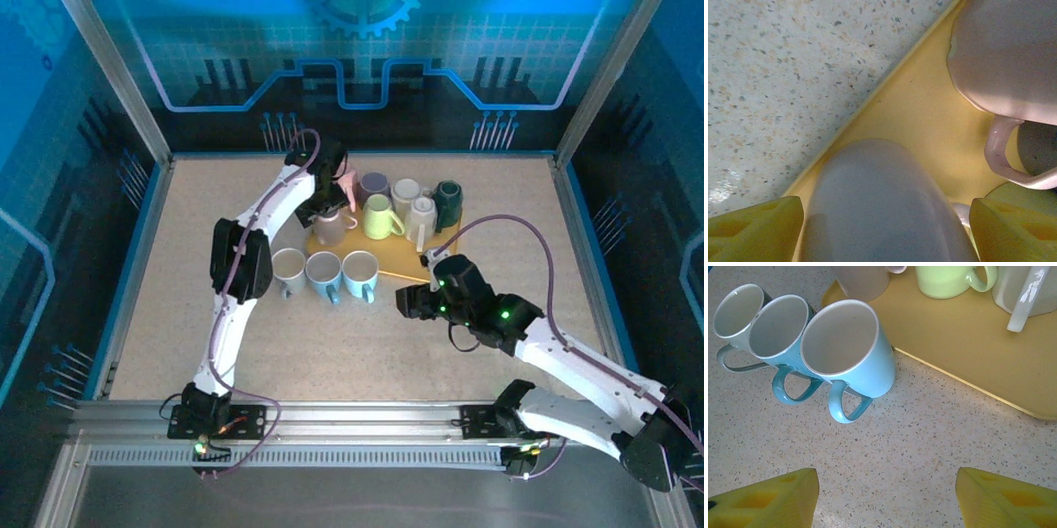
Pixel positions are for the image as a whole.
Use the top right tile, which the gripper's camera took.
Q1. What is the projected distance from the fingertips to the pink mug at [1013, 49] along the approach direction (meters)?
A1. 0.025 meters

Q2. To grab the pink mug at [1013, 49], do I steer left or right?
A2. right

